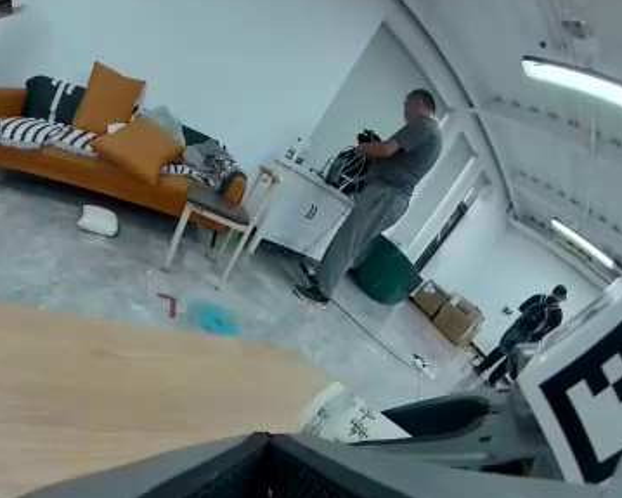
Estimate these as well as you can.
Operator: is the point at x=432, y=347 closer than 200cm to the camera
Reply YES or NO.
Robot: NO
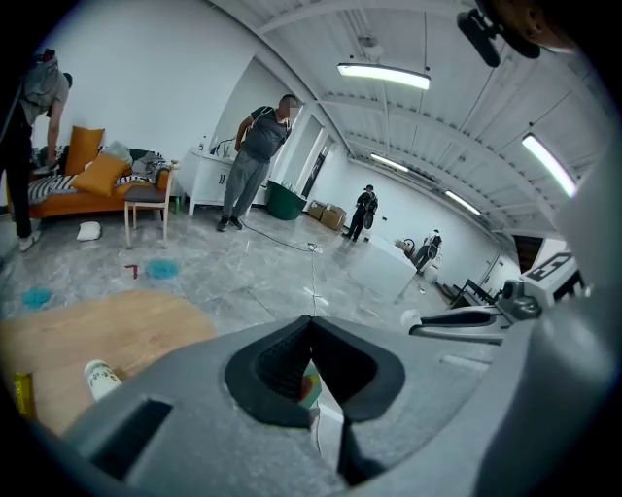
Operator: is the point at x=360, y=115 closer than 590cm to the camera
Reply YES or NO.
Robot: YES
